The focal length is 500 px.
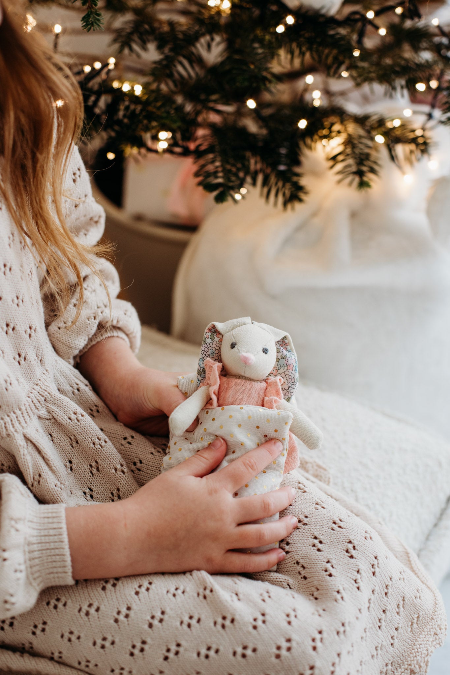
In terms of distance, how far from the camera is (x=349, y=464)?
0.68 metres

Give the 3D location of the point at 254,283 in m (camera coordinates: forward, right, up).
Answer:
(0.95, 0.06, 0.10)

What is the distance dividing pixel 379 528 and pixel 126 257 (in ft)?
3.51

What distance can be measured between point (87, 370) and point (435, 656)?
64 centimetres

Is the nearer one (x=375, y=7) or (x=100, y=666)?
(x=100, y=666)

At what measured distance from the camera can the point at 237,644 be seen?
365 mm

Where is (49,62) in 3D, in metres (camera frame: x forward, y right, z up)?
(0.47, -0.17, 0.26)

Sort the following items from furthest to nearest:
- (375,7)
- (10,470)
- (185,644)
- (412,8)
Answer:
(375,7) > (412,8) > (10,470) > (185,644)

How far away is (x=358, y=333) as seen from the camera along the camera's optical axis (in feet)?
3.16

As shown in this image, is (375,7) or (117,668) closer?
(117,668)

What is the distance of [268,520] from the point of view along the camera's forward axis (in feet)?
1.48

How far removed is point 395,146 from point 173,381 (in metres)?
0.61

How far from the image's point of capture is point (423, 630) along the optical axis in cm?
44

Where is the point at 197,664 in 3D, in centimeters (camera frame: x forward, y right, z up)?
(37, -2, -24)

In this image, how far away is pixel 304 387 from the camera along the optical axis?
889mm

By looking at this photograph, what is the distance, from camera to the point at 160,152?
0.84 meters

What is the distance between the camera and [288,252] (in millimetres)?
960

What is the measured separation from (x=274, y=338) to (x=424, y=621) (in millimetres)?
285

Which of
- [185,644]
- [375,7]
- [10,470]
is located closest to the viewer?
[185,644]

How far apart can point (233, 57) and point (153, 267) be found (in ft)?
2.38

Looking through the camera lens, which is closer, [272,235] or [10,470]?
[10,470]

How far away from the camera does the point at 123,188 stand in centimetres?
157

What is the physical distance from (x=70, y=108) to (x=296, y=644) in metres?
0.49
